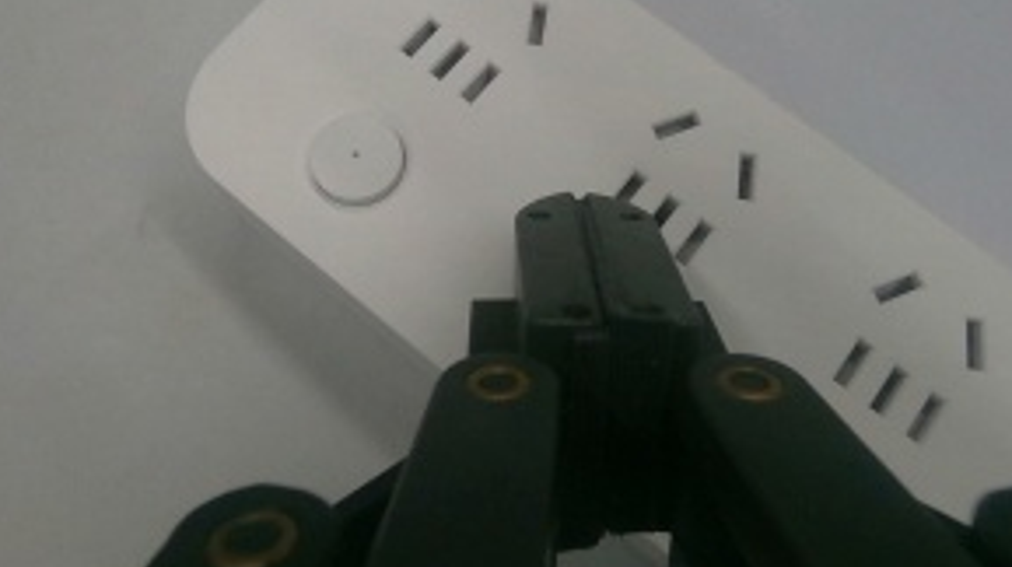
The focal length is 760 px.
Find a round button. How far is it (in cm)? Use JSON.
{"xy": [355, 162], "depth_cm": 11.7}
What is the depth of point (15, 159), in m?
0.148
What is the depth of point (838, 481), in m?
0.058
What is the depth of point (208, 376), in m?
0.139
